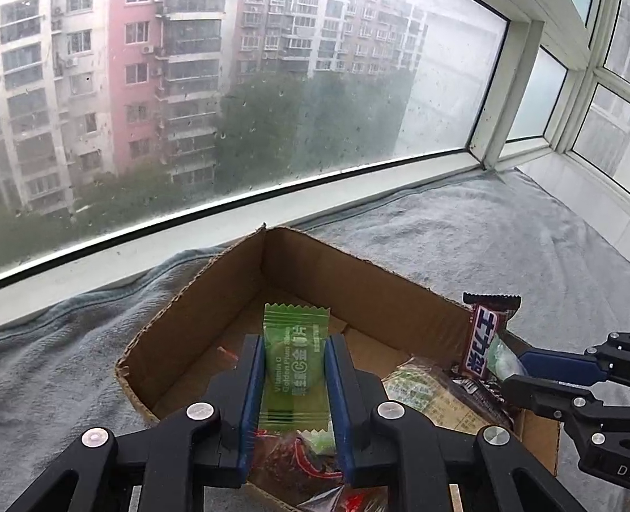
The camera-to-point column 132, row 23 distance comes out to 7.1 inches.
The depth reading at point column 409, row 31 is 13.7 inches.
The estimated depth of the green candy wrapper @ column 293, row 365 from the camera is 4.5 inches.
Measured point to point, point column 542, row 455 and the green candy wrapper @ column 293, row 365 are 7.4 inches apart.
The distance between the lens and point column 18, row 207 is 7.8 inches.
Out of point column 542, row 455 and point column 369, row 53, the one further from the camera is point column 369, row 53.
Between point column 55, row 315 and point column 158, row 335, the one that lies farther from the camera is point column 55, row 315.
